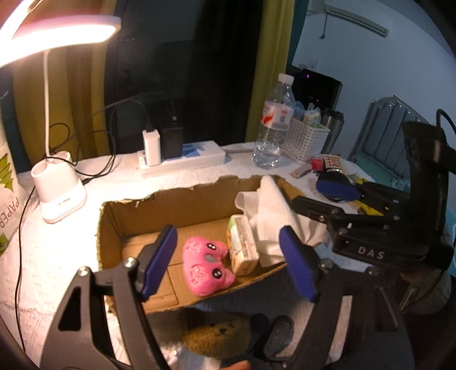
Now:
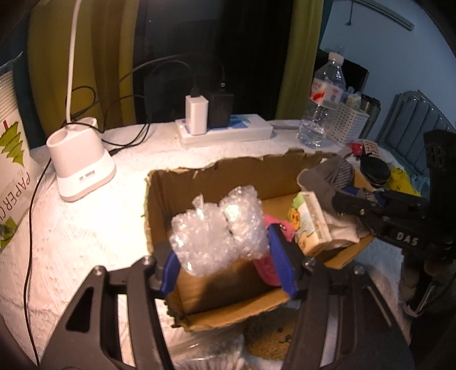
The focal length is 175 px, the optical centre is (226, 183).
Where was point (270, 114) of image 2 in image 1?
[239, 136]
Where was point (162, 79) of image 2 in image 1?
[133, 107]
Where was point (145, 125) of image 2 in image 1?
[112, 156]
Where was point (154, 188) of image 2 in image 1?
[108, 215]
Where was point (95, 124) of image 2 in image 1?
[68, 158]
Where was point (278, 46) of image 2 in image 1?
[247, 67]
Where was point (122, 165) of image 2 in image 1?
[92, 194]
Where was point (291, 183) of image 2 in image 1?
[230, 206]
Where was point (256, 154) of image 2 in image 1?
[206, 180]
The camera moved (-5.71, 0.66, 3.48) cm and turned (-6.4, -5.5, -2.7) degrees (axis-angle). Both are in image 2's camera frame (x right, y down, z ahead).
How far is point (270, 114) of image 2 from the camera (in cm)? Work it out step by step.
In image 1: (239, 136)
Lens distortion: too large to triangulate
Depth ≈ 100.0 cm
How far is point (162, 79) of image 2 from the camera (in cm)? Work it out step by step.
In image 1: (133, 107)
Lens distortion: too large to triangulate
Depth ≈ 55.7 cm
